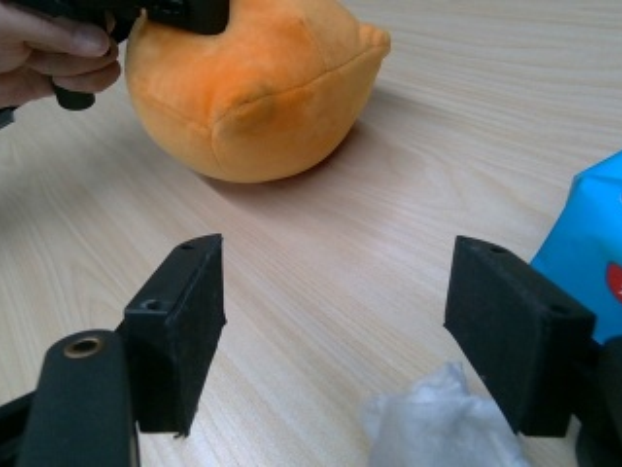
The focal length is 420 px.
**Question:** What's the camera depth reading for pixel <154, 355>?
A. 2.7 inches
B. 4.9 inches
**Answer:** A. 2.7 inches

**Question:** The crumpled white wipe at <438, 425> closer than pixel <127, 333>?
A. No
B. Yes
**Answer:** A. No

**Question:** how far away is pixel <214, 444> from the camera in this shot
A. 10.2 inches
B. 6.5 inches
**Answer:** B. 6.5 inches

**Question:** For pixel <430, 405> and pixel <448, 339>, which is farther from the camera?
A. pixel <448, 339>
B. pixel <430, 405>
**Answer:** A. pixel <448, 339>

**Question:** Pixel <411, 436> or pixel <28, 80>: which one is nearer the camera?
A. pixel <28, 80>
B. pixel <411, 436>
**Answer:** B. pixel <411, 436>

